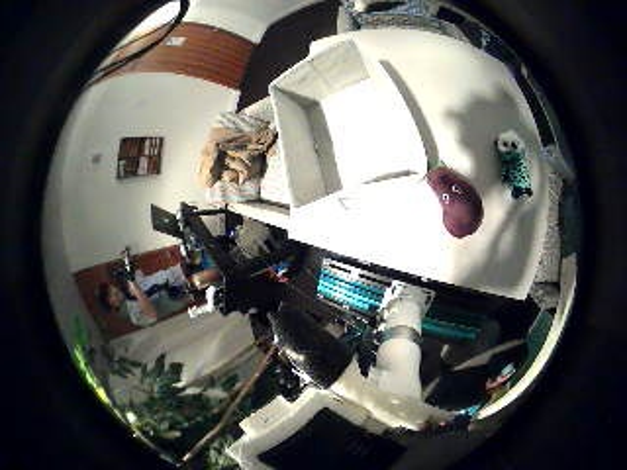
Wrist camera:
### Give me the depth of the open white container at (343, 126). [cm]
Approximately 32.8 centimeters.

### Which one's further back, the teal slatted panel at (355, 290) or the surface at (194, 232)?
The surface at (194, 232).

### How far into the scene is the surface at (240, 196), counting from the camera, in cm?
Approximately 94.6 centimeters.

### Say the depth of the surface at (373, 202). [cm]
Approximately 34.0 centimeters.

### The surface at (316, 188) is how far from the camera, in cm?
Approximately 34.2 centimeters.

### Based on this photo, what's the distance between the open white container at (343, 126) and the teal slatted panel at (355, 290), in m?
Approximately 0.488 meters.

